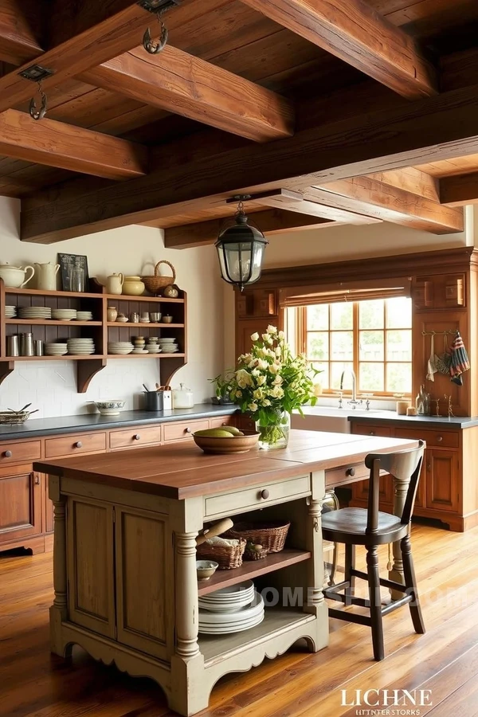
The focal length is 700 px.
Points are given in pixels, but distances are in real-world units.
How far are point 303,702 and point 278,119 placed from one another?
2761 mm

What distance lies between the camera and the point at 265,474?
3.08m

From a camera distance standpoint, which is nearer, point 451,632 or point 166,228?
point 451,632

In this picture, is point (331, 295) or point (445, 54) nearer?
point (445, 54)

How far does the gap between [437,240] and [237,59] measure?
10.8ft

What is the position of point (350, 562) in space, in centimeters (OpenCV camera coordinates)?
(62, 114, 391)

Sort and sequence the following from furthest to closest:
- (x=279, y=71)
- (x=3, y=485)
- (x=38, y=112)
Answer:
(x=3, y=485) > (x=279, y=71) > (x=38, y=112)

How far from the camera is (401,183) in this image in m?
4.84

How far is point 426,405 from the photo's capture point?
5973 mm

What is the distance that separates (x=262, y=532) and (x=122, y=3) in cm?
231

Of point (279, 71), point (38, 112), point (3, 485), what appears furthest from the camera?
point (3, 485)

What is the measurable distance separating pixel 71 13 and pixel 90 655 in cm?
270

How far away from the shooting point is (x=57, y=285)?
5.96m

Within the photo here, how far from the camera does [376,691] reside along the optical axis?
2.94m

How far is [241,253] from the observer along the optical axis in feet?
12.6

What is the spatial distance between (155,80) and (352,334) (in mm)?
4383

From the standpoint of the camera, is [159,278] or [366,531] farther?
[159,278]

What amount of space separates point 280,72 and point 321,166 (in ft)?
1.74

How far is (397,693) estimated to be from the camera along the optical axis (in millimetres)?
2926

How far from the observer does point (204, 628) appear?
3.10m

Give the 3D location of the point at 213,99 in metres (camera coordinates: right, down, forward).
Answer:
(-0.12, -1.20, 3.23)

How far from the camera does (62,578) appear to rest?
3.36 meters

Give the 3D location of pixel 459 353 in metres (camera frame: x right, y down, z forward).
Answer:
(1.81, -0.04, 5.74)
